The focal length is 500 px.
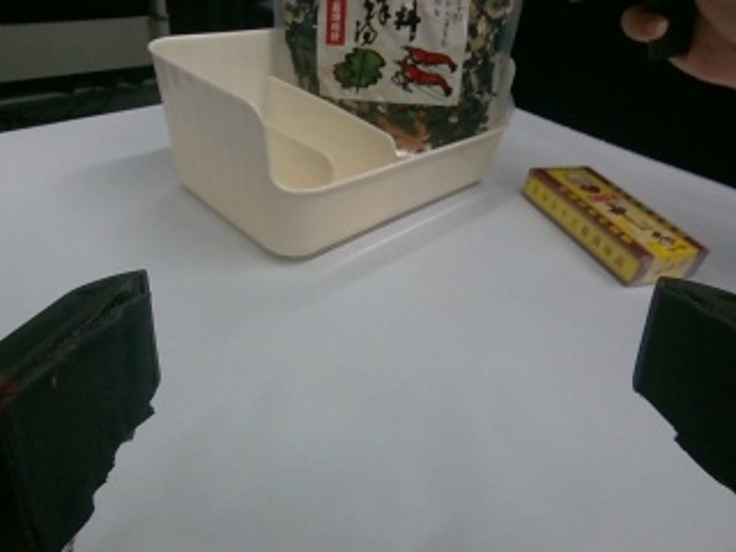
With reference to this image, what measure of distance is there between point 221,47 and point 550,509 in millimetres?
319

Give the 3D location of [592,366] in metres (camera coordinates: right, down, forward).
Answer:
(0.115, 0.047, 0.259)

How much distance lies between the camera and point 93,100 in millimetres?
1951

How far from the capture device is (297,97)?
341 mm

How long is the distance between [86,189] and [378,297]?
21.0cm

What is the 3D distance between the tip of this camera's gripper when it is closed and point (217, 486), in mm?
112

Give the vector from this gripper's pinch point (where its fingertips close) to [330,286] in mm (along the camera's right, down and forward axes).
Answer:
(-27, -2, 165)

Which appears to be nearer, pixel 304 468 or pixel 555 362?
pixel 304 468

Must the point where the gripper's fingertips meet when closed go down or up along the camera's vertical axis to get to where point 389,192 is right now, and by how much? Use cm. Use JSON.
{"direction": "up", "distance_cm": 5.9}

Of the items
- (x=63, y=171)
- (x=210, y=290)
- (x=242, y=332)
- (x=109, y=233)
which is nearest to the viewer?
(x=242, y=332)

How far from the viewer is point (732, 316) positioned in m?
0.076

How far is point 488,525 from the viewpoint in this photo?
0.184 metres

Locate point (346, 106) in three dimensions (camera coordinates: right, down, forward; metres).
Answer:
(-0.016, -0.120, 0.353)

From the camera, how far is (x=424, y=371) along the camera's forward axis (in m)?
0.240

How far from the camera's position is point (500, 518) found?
0.187 metres

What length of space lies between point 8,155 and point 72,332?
0.368 m

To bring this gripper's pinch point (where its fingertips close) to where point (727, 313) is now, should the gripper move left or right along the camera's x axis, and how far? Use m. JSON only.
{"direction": "right", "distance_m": 0.048}

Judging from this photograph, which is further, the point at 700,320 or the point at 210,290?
the point at 210,290

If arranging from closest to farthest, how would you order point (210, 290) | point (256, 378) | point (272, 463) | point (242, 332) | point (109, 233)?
point (272, 463), point (256, 378), point (242, 332), point (210, 290), point (109, 233)

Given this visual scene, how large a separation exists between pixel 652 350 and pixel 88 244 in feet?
0.930

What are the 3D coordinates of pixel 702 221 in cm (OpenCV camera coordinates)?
(27.0, -4.4, 41.0)

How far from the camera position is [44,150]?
0.356m

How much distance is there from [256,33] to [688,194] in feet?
1.277

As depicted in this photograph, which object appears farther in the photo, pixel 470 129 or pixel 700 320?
pixel 470 129

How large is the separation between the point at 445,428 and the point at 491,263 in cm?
13.6

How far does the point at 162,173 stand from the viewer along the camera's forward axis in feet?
1.160

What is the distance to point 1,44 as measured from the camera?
135.3cm
